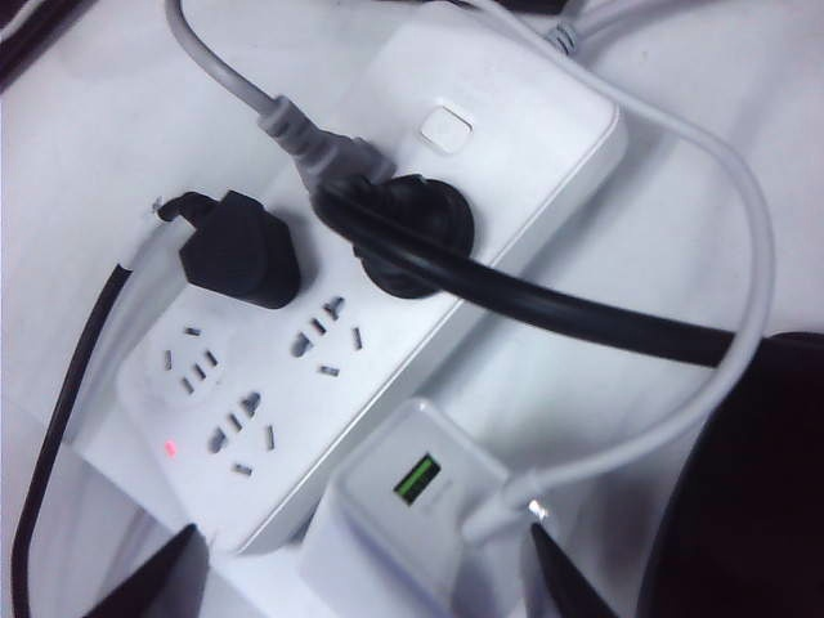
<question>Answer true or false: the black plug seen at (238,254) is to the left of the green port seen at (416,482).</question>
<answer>true</answer>
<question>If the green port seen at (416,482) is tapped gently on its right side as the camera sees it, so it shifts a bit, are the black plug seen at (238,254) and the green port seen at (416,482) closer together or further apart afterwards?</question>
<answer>closer together</answer>
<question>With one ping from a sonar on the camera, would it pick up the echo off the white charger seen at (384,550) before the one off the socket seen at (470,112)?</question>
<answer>yes</answer>
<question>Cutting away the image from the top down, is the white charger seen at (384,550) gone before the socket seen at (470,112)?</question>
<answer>no</answer>
